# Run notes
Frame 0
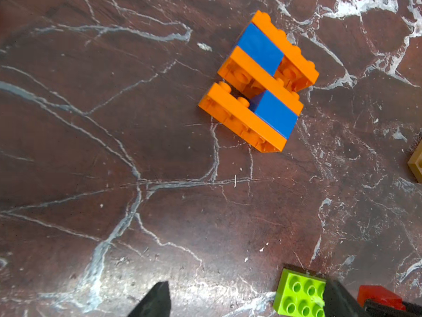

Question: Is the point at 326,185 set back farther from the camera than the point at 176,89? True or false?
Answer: true

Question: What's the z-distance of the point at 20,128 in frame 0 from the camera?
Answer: about 15cm

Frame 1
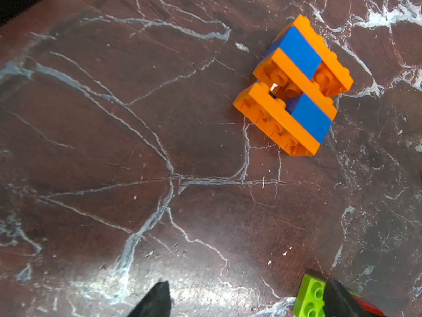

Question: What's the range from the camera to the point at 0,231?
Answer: about 14cm

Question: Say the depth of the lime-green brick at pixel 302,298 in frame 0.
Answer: about 19cm

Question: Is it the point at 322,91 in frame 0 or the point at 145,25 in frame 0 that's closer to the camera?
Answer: the point at 145,25 in frame 0

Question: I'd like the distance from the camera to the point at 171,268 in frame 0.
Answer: about 17cm

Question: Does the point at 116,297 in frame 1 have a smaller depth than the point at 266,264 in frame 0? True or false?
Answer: true

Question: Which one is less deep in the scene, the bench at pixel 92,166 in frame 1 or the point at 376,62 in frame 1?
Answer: the bench at pixel 92,166 in frame 1

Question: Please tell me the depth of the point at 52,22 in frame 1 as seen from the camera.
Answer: about 15cm

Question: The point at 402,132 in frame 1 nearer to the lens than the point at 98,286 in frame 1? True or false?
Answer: false

